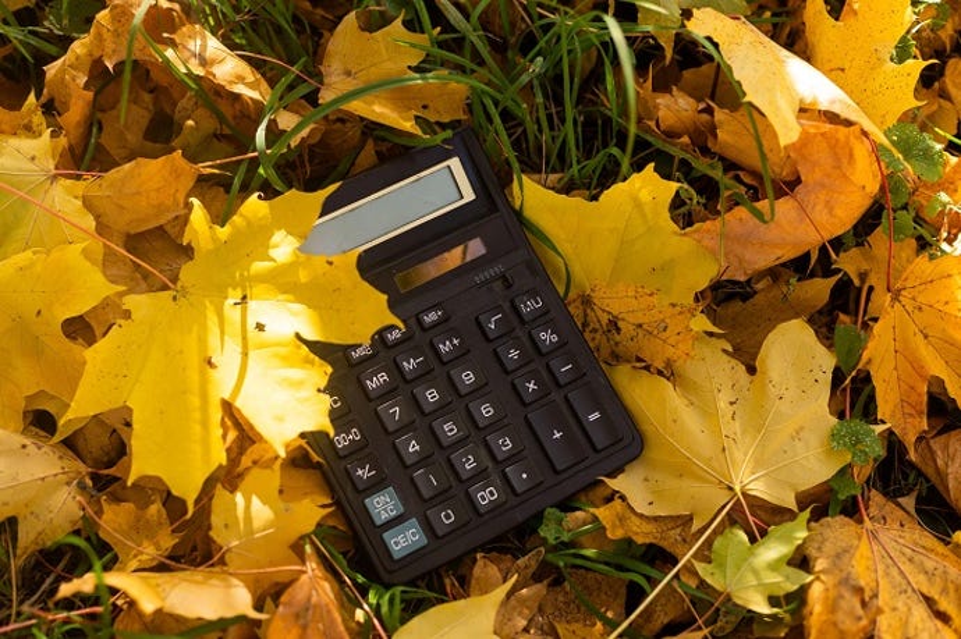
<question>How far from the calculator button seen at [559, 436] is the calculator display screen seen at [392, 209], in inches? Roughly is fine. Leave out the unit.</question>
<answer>5</answer>
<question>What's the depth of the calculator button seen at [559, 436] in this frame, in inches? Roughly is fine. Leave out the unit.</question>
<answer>31</answer>
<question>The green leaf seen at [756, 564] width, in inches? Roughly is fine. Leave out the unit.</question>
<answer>2</answer>
